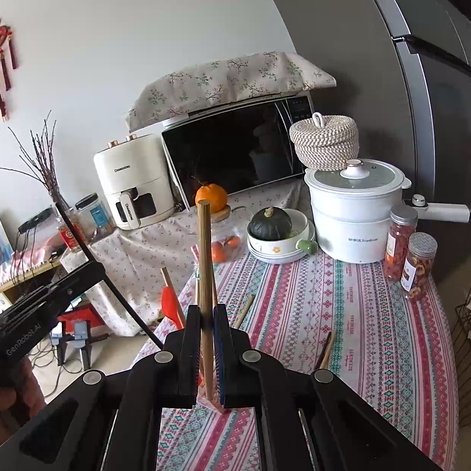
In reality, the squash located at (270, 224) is 10 centimeters wide.
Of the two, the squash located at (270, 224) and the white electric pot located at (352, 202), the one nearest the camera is the white electric pot.
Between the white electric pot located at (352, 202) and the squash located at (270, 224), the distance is 20 centimeters.
